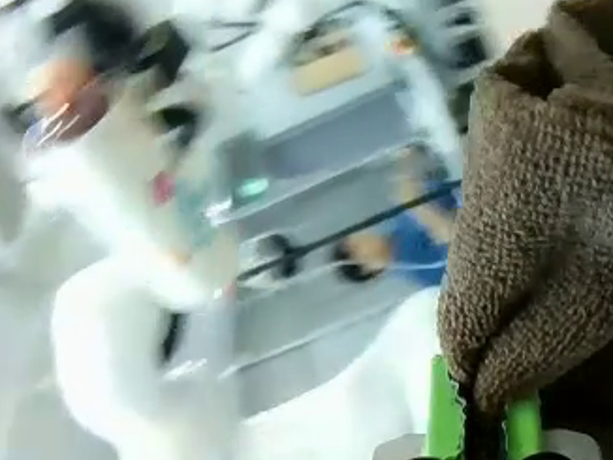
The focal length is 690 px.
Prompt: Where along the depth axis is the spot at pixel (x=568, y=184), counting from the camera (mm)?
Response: 101 mm.

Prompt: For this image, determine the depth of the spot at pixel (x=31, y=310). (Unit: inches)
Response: 103.9 in.

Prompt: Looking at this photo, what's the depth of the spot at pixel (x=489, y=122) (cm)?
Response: 11.0 cm.

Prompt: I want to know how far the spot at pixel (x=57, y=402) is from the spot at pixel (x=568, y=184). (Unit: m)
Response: 2.729 m.

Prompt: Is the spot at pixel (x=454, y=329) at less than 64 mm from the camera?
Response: No.

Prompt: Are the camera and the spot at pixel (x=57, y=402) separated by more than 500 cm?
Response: No.

